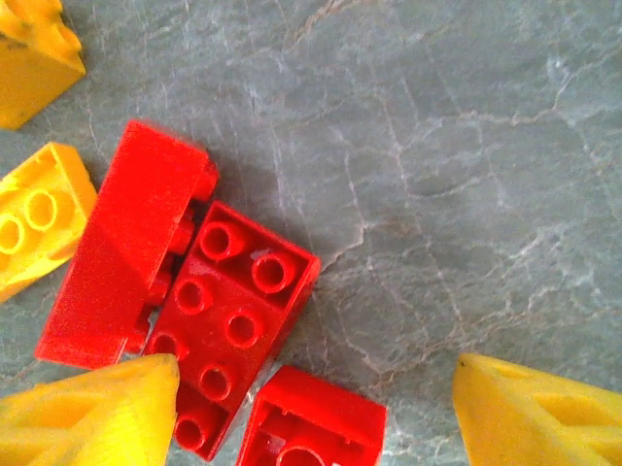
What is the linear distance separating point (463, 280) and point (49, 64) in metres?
0.142

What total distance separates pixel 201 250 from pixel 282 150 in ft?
0.124

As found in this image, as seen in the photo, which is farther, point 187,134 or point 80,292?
point 187,134

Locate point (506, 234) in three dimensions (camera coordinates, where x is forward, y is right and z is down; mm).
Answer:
(99, 50, 1)

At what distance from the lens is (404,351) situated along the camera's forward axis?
0.106 m

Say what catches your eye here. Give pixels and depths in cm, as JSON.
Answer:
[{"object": "small red brick", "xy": [311, 423], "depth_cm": 9.4}, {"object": "flat red brick", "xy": [227, 325], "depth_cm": 9.4}]

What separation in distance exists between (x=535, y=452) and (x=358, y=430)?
0.039 meters

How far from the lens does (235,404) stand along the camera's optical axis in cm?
9.8

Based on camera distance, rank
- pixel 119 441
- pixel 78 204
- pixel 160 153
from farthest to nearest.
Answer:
1. pixel 78 204
2. pixel 160 153
3. pixel 119 441

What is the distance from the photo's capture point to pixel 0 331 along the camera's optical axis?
0.143 metres

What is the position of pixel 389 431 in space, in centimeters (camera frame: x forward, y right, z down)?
(10.8, 2.1, 5.8)

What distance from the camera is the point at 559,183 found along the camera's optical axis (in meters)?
0.096

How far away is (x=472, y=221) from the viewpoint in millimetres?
101

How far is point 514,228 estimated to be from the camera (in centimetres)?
9.8

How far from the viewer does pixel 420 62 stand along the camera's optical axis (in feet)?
0.339

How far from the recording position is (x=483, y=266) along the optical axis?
100mm

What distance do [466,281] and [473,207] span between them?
20 mm

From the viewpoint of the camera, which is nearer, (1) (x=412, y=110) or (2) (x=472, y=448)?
(2) (x=472, y=448)
